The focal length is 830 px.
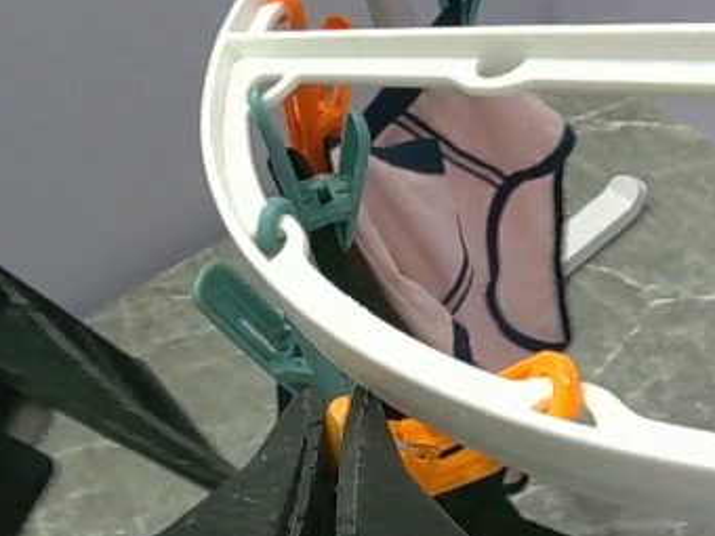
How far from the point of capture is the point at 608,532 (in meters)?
0.524

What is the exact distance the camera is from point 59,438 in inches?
27.61

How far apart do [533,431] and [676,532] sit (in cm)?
45.6

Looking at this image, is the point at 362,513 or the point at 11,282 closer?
the point at 362,513

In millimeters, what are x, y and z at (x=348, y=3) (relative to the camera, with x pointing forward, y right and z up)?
(781, -9, 245)

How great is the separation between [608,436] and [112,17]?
66.0cm

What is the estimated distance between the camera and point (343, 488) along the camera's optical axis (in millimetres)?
99

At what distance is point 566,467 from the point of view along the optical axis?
0.120 metres

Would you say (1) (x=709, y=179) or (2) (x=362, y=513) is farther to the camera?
(1) (x=709, y=179)

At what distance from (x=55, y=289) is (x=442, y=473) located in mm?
721

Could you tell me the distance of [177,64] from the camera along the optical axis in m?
0.734

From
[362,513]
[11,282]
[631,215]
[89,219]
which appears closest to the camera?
[362,513]

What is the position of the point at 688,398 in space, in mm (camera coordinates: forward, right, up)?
(573, 233, -92)

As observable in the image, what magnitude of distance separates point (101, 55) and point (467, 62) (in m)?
0.586

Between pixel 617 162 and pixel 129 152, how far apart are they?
0.442 metres

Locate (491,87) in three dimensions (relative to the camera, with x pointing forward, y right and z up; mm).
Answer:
(172, 27, 37)

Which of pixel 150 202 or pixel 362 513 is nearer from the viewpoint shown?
pixel 362 513

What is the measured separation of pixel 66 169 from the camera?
0.740 meters

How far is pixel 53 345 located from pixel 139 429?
1.03 inches

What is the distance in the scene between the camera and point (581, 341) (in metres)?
0.629

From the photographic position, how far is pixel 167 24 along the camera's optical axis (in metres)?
0.710

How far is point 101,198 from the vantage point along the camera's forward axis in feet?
2.536

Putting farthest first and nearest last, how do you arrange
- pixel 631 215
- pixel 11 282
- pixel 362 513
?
pixel 631 215
pixel 11 282
pixel 362 513
